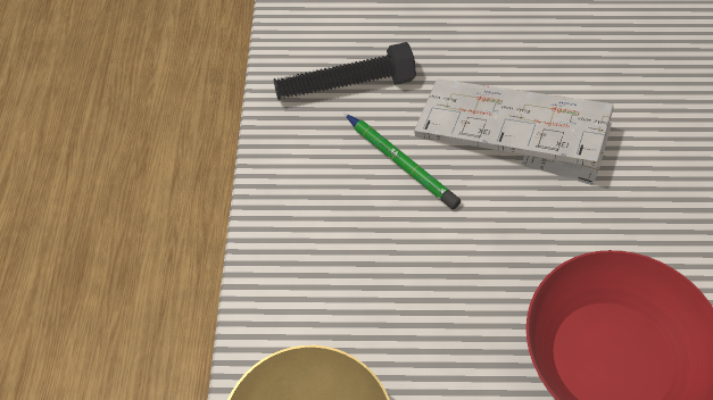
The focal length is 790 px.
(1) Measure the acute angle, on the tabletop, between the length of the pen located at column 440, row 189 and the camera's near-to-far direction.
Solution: 43°
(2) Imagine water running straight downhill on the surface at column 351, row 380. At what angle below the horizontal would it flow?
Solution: 57°
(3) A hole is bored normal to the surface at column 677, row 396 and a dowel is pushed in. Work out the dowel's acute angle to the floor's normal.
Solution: 50°
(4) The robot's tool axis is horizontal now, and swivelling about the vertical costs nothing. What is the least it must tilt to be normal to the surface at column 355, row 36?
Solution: 90°
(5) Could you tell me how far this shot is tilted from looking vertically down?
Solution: 32°
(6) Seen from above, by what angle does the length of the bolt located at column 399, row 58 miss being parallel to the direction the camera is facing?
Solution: 77°
